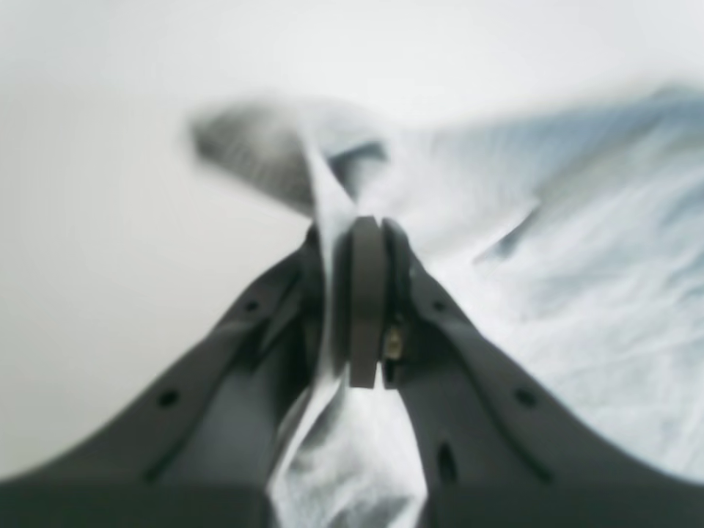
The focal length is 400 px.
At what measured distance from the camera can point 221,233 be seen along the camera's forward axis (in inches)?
8.38

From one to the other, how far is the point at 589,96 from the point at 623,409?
0.192m

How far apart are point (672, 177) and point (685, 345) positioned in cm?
10.0

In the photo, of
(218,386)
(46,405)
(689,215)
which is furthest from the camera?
(689,215)

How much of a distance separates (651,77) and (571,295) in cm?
16.4

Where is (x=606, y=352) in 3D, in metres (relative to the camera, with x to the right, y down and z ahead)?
(0.145, 0.051, 0.226)

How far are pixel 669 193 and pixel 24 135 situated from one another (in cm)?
36.2

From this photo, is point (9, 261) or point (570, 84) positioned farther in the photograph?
point (570, 84)

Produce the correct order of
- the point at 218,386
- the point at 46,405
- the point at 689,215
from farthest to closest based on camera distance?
the point at 689,215 → the point at 46,405 → the point at 218,386

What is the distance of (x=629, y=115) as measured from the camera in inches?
9.90

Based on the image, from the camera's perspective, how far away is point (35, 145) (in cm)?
20.3

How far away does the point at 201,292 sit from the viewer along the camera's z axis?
0.681 feet

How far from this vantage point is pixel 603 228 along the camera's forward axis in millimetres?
233

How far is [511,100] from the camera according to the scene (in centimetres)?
24.7

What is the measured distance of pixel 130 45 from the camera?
0.214 m

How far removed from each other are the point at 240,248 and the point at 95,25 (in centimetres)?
14.3

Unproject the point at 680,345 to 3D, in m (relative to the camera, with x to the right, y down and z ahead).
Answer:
(0.193, 0.048, 0.231)

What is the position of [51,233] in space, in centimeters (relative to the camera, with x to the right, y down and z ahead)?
(-15.2, -1.5, 20.1)

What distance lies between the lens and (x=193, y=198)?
0.698ft

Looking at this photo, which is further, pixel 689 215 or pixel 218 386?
pixel 689 215

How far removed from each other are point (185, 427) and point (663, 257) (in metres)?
0.280

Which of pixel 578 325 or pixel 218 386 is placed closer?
pixel 218 386

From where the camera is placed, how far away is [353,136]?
0.737ft
